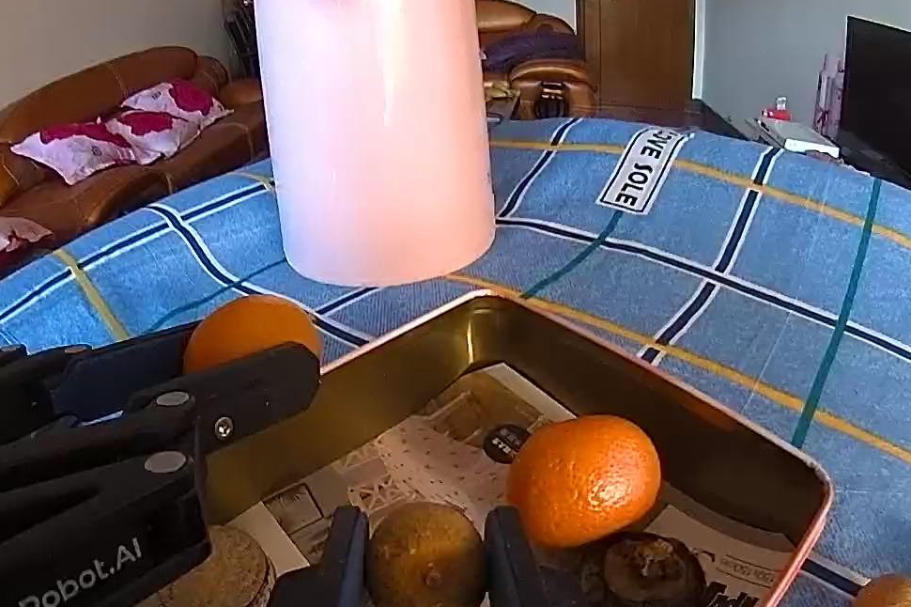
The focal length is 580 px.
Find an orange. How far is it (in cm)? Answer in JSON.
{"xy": [583, 475], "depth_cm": 15.1}
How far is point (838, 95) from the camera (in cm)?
151.2
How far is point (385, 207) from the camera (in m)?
0.30
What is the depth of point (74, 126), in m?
1.91
